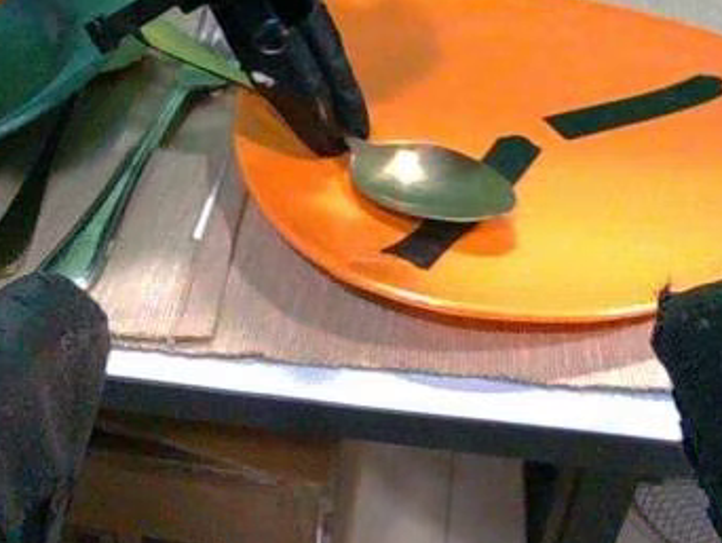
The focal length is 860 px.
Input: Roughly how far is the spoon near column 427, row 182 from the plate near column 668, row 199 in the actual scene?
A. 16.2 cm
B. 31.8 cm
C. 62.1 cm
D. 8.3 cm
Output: D
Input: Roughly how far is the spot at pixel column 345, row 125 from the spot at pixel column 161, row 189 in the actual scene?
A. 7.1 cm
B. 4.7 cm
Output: A
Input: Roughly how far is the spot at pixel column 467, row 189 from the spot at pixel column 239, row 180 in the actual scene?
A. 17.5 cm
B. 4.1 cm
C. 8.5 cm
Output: C
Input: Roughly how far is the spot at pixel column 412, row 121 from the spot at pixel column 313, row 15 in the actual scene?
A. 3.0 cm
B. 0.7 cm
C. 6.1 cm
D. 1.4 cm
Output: C
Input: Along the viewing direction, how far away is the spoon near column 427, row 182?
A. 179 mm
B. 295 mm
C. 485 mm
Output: B
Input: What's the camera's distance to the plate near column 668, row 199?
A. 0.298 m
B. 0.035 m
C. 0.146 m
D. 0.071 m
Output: A
